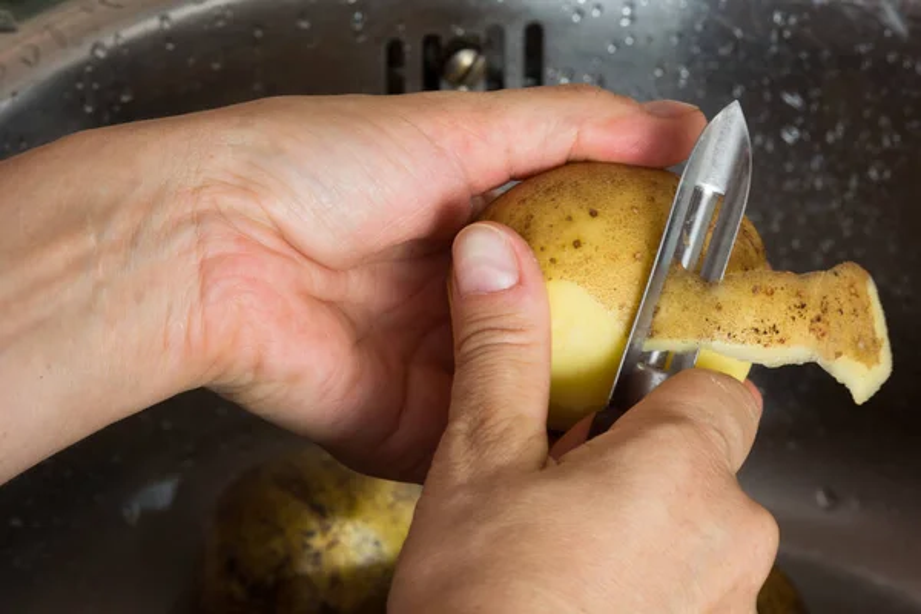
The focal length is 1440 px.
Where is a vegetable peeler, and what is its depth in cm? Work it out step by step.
Pixel: (683, 249)
Endpoints: (594, 436), (739, 105)
Apparent size = sqrt((739 - 594)^2 + (436 - 105)^2) = 361 px
True size: about 9.1 cm
Depth = focal length * true size / apparent size = 1440 * 9.1 / 361 = 36.3 cm
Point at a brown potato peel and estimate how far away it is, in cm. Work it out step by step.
Pixel: (782, 321)
Endpoints: (659, 306), (886, 333)
Apparent size = sqrt((886 - 659)^2 + (333 - 306)^2) = 229 px
True size: about 5.7 cm
Depth = focal length * true size / apparent size = 1440 * 5.7 / 229 = 35.8 cm
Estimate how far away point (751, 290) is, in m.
0.360
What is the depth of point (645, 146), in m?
0.406
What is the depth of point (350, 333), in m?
0.425
